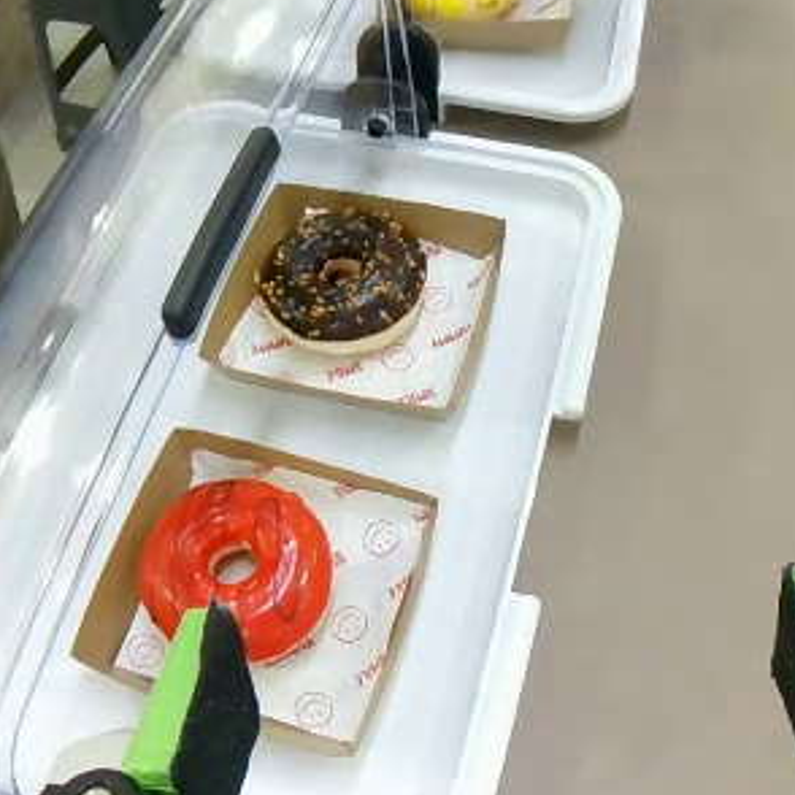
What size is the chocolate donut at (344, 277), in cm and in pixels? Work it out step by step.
Actual span ≈ 8.9 cm
Edge pixels: (264, 268), (422, 294)
Span in the image = √((422 − 264)² + (294 − 268)²) = 160 px
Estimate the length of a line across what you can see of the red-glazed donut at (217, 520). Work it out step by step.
Actual span ≈ 8.8 cm
Edge pixels: (151, 540), (327, 592)
Span in the image = √((327 − 151)² + (592 − 540)²) = 184 px
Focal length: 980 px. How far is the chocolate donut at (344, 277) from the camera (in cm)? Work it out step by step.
Distance = focal length × actual span ÷ span in the image = 980 × 8.9 ÷ 160 = 54.5 cm
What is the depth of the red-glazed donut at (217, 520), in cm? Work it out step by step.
Distance = focal length × actual span ÷ span in the image = 980 × 8.8 ÷ 184 = 46.9 cm
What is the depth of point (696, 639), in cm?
44.9
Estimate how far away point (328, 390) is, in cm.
50.5
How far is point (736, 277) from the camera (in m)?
0.572
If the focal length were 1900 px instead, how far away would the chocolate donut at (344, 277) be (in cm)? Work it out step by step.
Distance = focal length × actual span ÷ span in the image = 1900 × 8.9 ÷ 160 = 105.7 cm
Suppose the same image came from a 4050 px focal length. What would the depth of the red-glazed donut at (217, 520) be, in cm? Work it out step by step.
Distance = focal length × actual span ÷ span in the image = 4050 × 8.8 ÷ 184 = 193.7 cm
